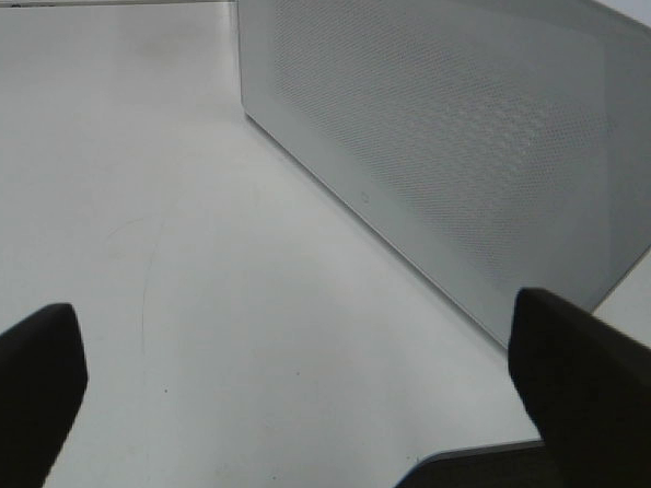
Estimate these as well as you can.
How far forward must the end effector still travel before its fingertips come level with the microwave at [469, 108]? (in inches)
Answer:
8.2 in
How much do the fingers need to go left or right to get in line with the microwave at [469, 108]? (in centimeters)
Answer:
right: 10.1 cm
